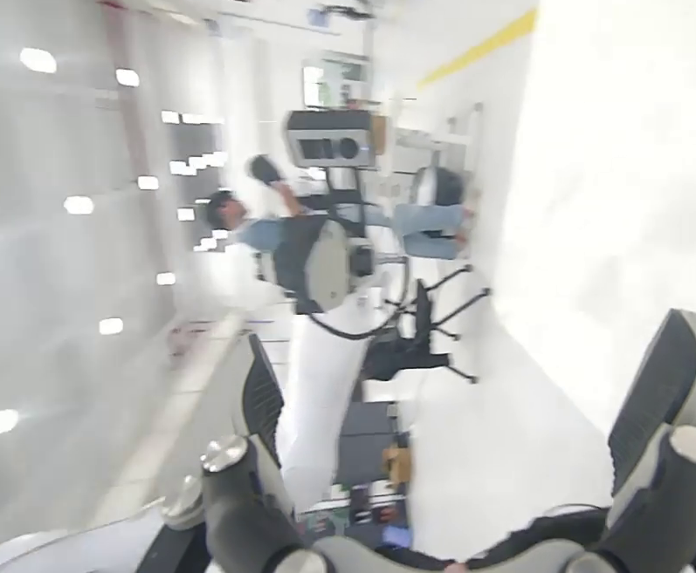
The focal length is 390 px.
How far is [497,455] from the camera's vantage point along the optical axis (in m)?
2.059

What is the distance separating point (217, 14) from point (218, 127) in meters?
1.448

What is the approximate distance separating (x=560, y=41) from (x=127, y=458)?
681.6cm

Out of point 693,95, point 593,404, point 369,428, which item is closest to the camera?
point 693,95

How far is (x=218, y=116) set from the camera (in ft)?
21.410

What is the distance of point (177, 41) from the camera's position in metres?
6.342

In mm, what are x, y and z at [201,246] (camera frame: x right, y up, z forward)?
(-2078, 574, 6742)

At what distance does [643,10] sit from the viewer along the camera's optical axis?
25.5cm

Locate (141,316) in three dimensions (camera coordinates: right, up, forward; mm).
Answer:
(-2729, -458, 6397)

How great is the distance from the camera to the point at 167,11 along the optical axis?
20.707 feet

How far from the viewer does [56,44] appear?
554.0 cm

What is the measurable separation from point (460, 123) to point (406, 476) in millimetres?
3597

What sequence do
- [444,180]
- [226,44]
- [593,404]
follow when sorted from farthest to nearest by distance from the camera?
[226,44] > [444,180] > [593,404]

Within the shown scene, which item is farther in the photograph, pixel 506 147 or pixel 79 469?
pixel 79 469

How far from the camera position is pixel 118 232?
20.138 ft

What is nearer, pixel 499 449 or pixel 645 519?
pixel 645 519

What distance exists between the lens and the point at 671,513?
2.02 inches

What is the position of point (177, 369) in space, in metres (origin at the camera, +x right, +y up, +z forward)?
(-2.491, -1.328, 6.873)

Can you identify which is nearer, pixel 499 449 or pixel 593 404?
pixel 593 404

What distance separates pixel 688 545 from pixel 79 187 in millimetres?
6495

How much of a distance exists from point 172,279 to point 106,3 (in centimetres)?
364.7

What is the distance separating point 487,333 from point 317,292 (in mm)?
2264

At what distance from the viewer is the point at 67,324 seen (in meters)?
5.314
